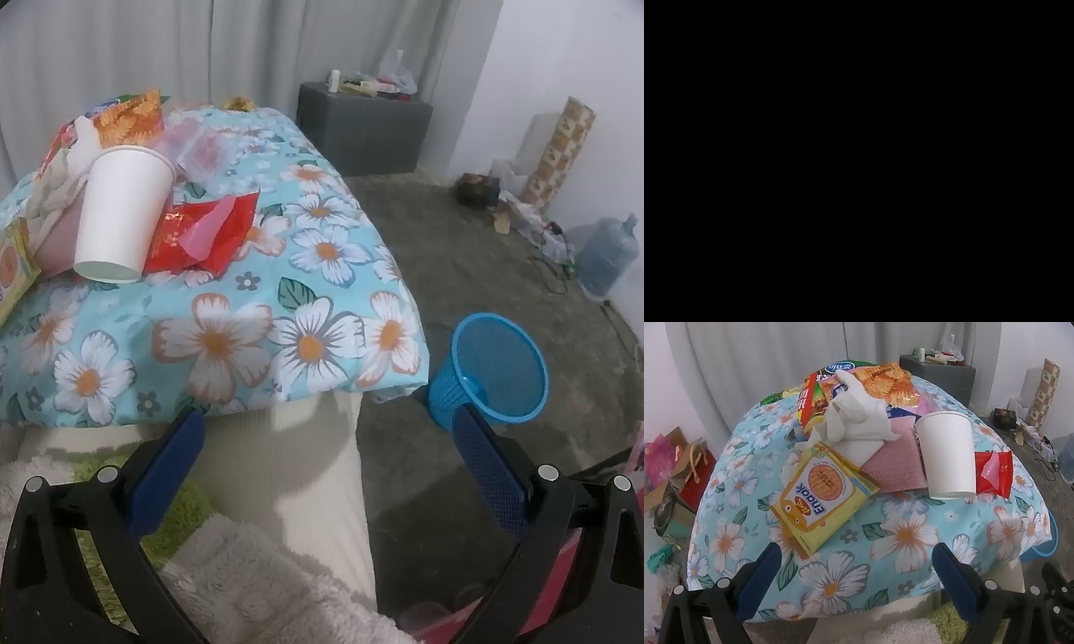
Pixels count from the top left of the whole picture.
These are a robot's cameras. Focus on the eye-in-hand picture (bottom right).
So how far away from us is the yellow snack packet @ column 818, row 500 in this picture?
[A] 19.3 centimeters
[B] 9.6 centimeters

A

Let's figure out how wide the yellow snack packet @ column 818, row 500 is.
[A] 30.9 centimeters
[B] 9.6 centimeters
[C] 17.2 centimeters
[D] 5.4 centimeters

B

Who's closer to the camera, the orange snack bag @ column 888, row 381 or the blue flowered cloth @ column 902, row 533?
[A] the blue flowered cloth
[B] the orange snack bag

A

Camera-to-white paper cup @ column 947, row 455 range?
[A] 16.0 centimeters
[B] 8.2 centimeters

A

